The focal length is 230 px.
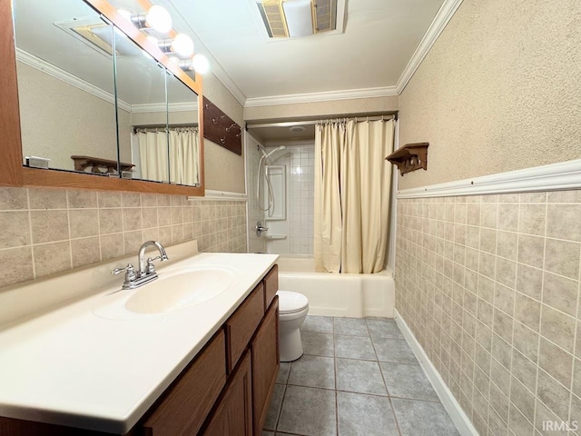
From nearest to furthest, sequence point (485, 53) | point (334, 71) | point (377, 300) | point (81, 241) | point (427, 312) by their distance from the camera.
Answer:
point (81, 241), point (485, 53), point (427, 312), point (334, 71), point (377, 300)

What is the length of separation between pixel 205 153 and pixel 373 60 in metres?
1.43

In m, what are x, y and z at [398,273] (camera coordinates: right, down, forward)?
(0.98, 0.51, 2.12)

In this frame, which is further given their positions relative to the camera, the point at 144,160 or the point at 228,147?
the point at 228,147

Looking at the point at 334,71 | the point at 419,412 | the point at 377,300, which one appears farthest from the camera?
the point at 377,300

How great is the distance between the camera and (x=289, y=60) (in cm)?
173

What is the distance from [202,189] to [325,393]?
1422mm

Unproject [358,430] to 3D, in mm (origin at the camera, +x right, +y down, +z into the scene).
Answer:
(331, 1038, 1134)

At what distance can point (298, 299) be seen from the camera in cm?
167

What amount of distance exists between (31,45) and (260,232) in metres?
2.46

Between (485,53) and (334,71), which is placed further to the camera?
(334,71)

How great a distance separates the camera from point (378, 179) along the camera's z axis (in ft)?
7.57

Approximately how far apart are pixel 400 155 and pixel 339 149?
2.40ft

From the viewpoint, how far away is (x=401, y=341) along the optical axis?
1844 millimetres

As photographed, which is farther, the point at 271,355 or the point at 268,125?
the point at 268,125

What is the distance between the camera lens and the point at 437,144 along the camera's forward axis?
1417mm

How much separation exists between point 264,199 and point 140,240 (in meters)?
2.20

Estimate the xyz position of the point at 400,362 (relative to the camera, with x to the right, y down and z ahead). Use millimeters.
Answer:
(759, 996, 1594)

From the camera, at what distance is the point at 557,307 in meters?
0.67

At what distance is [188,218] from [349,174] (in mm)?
1635

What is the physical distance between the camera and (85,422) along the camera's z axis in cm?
33

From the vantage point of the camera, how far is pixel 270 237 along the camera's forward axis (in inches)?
132

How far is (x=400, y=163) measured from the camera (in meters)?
2.00
